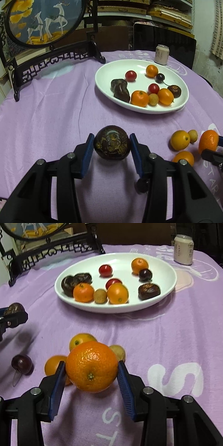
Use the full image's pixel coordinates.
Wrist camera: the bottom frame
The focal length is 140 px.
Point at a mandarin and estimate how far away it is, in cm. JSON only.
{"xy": [91, 366], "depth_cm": 10.0}
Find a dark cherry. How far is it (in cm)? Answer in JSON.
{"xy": [22, 363], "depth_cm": 16.7}
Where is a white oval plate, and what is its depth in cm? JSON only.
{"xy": [161, 262], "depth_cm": 27.3}
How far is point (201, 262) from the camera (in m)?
0.315
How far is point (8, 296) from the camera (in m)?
0.389
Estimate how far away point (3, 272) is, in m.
1.152
